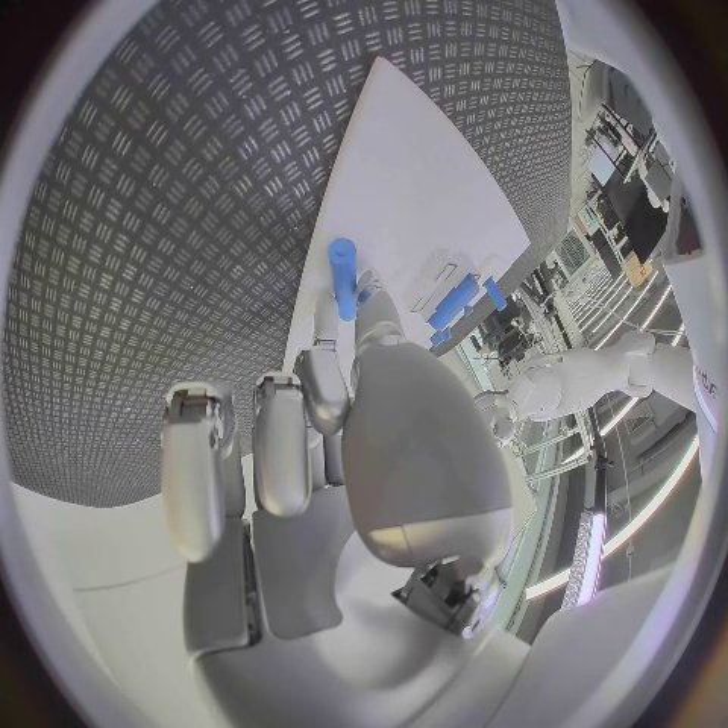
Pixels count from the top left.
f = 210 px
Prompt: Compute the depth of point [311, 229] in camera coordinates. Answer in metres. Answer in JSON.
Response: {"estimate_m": 0.091}

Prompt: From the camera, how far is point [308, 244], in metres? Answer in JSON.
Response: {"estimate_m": 0.097}

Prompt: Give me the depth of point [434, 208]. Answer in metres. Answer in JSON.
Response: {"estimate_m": 0.112}

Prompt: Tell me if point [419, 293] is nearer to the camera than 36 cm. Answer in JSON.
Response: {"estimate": true}

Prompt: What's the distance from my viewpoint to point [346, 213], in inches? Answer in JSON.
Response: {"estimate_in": 3.5}

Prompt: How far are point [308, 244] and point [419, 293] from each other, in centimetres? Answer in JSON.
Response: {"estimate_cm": 11.6}

